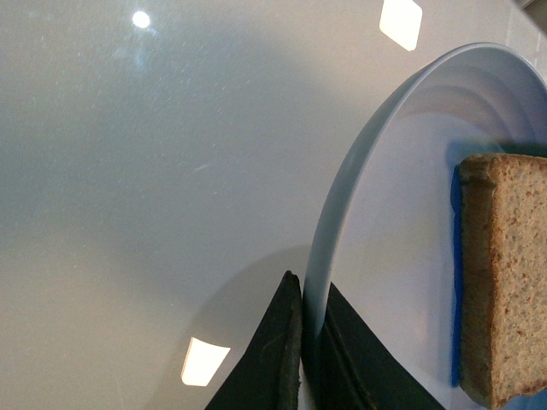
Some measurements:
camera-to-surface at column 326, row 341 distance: 0.074 metres
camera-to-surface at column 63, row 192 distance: 0.184 metres
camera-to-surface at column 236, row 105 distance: 0.238 metres
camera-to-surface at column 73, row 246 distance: 0.184 metres
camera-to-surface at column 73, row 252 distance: 0.184 metres
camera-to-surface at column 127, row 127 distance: 0.203 metres
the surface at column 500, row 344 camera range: 0.142 metres
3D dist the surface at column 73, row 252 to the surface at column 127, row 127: 0.078 metres
